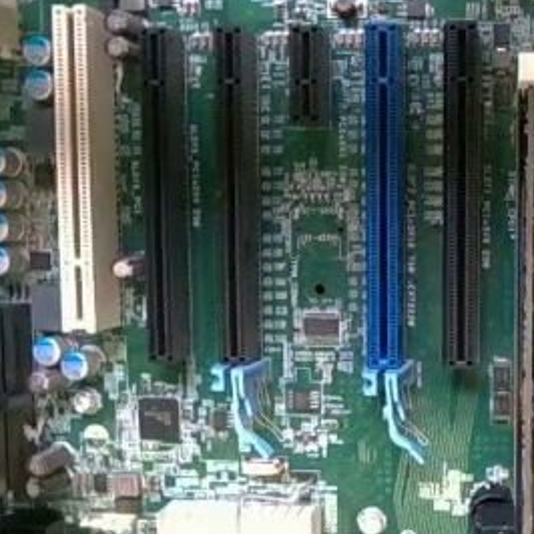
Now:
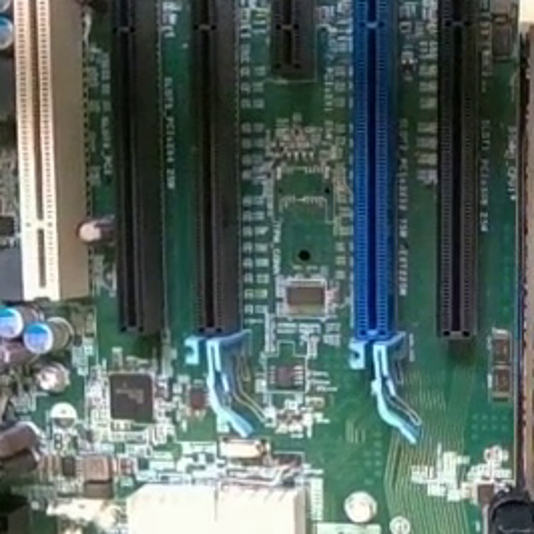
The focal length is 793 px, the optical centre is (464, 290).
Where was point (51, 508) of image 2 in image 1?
[84, 522]
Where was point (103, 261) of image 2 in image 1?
[133, 294]
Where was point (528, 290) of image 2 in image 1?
[527, 323]
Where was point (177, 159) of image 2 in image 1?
[202, 201]
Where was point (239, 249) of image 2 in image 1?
[260, 284]
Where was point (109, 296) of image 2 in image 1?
[139, 326]
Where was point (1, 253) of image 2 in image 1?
[38, 286]
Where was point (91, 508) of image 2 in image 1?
[121, 522]
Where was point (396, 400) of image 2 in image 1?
[405, 423]
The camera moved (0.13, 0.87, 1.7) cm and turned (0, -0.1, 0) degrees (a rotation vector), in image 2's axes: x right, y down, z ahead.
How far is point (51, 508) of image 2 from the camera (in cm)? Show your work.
Same point in image 1: (84, 522)
Lens distortion: small
Corrected for the turn = (84, 522) rotated by (0, 0.1, 0) degrees = (86, 522)
Parallax in x = 86 - 51 = 35 px
Pixels from centre = 86 - 464 = -378 px
Depth = (focal length × move right - pixels from centre × move ahead) / parallax = (793 × 0.13 - (-378) × 1.7) / 35 = (103.09 - (-642.6)) / 35 = 745.69 / 35 = 21.3 cm
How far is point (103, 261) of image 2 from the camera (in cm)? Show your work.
Same point in image 1: (133, 294)
Lens distortion: small
Corrected for the turn = (133, 294) rotated by (0, 0.1, 0) degrees = (135, 294)
Parallax in y = 294 - 261 = 33 px
Pixels from centre = 294 - 290 = 4 px
Depth = (focal length × move down - pixels from centre × move ahead) / parallax = (793 × 0.87 - 4 × 1.7) / 33 = (689.91 - 6.8) / 33 = 683.11 / 33 = 20.7 cm
